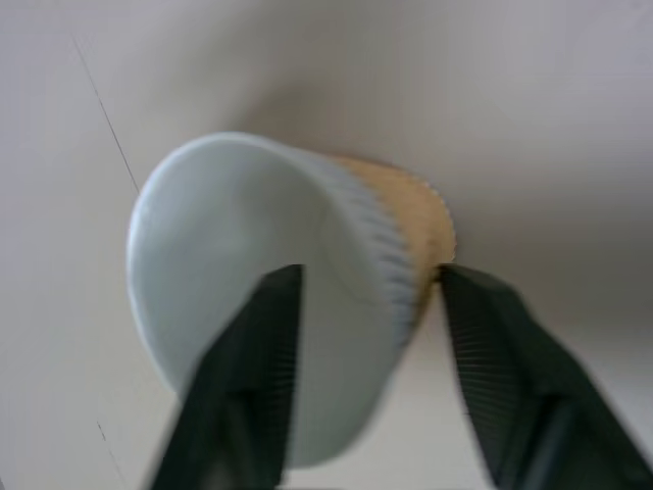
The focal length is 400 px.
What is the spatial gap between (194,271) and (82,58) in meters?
0.197

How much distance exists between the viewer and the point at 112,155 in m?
0.239

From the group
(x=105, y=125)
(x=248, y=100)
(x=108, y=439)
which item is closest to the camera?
(x=248, y=100)

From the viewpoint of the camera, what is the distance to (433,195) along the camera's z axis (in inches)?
5.51

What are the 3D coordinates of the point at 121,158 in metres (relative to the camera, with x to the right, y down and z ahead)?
(-0.122, -0.052, 0.236)

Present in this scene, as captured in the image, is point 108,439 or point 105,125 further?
point 108,439

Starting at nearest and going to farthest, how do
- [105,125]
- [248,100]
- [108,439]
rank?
[248,100] → [105,125] → [108,439]

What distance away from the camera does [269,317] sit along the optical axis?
7.4 cm

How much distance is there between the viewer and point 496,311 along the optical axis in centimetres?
7.3

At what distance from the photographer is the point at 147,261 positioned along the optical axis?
115 millimetres

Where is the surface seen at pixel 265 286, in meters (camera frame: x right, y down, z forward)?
(-0.013, 0.008, 0.084)

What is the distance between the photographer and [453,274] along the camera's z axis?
100 millimetres

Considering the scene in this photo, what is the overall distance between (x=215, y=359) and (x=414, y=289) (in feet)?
0.152

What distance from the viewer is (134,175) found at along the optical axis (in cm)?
23.5

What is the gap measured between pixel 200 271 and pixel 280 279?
0.037 metres

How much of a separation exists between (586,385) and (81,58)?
0.930 feet

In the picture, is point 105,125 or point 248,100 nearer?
point 248,100

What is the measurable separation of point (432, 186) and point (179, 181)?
0.285 feet

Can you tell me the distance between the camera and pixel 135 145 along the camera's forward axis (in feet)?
0.747

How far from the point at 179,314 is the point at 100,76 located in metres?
0.187

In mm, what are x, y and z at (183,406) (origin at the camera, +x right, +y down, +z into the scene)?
(-23, 25, 63)

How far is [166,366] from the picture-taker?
11.3 centimetres
